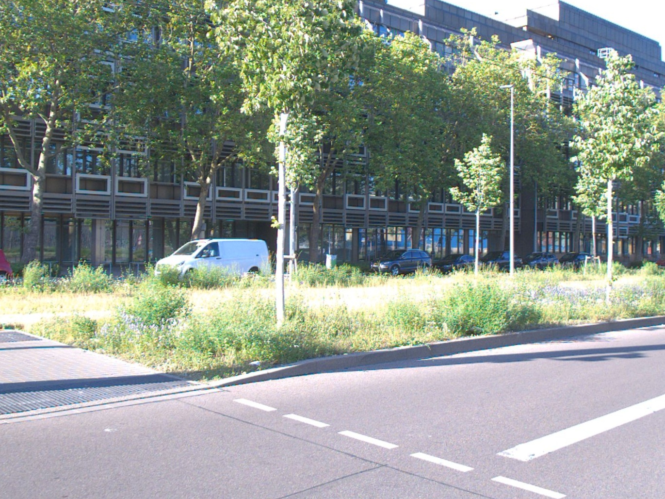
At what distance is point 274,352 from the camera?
9.04 meters

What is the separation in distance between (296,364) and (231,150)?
4058cm

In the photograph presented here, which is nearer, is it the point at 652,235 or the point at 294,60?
the point at 294,60

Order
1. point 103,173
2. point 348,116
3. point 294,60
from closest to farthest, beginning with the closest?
point 294,60, point 348,116, point 103,173

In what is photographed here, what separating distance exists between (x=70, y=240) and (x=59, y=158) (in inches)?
258

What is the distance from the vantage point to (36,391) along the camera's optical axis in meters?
7.13

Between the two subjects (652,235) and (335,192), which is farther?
(652,235)

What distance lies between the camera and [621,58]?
17600 mm

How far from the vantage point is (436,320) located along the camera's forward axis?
40.7 feet

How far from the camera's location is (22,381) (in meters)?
7.45

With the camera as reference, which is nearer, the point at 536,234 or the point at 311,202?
the point at 311,202

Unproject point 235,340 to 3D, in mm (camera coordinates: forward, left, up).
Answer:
(9205, 1142, -1025)

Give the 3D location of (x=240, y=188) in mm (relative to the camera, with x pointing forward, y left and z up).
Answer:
(56462, 6627, 4240)

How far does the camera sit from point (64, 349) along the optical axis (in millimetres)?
9479

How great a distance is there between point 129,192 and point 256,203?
10.8 meters

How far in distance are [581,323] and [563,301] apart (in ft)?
6.54

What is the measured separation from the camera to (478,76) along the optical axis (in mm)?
53882

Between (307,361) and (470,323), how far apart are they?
3.97 metres

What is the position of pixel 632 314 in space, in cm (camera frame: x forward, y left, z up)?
(1602, -606, -125)

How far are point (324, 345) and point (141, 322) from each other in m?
2.40

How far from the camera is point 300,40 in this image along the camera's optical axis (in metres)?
9.95

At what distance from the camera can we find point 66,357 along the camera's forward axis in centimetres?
884

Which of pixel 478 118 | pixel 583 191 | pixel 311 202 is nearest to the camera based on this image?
pixel 583 191
